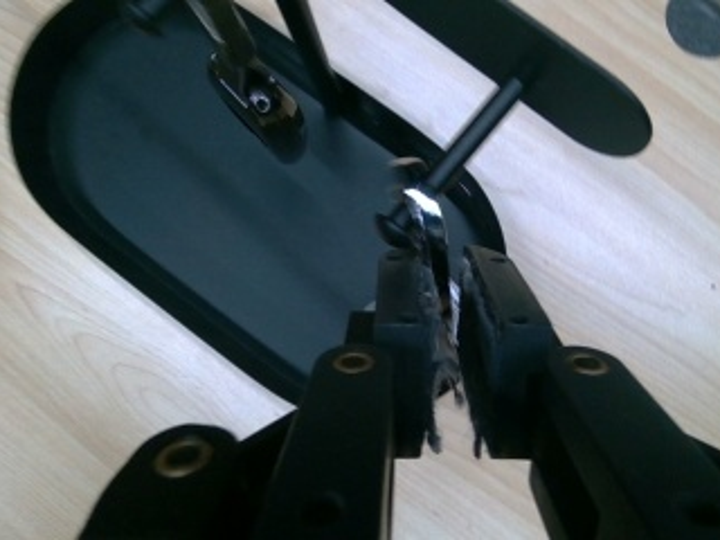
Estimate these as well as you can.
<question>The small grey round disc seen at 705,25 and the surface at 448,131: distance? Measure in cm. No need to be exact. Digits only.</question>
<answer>16</answer>
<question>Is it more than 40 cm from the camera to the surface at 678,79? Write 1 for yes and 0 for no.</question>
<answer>0</answer>
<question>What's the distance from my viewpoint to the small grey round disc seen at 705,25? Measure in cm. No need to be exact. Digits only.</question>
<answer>27</answer>
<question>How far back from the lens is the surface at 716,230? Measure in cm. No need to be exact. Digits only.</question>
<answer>26</answer>
